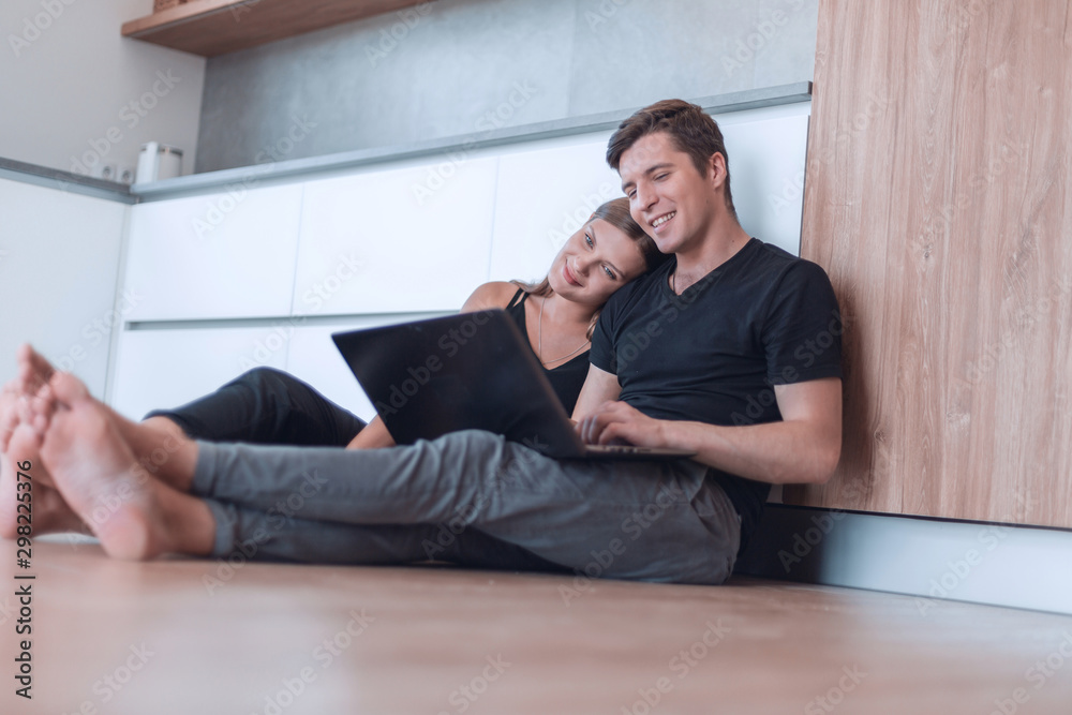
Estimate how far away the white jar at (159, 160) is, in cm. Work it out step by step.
Edges: (137, 162), (182, 162)
Real span ≈ 16.4 cm
Span in pixels = 182 - 137 = 45 px
Focal length ≈ 1010 px
Distance = focal length · real span / span in pixels = 1010 · 16.4 / 45 = 368.1 cm
